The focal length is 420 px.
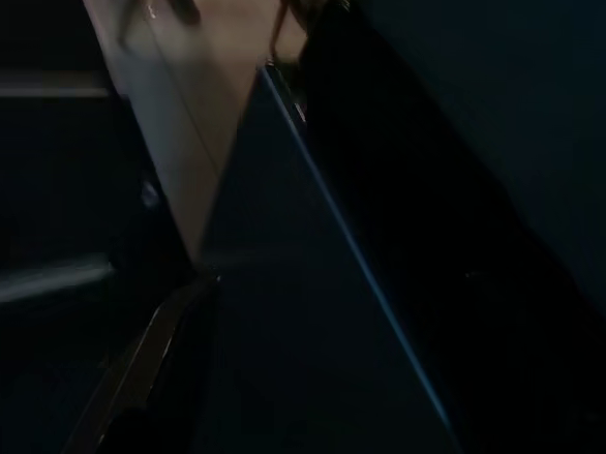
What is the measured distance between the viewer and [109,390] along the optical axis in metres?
0.073

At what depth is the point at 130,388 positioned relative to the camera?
0.229 feet

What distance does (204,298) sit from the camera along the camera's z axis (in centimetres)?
9.4

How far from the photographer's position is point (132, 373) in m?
0.073

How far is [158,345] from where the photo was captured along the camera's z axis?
0.078 m

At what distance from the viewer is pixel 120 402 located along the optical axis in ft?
0.221
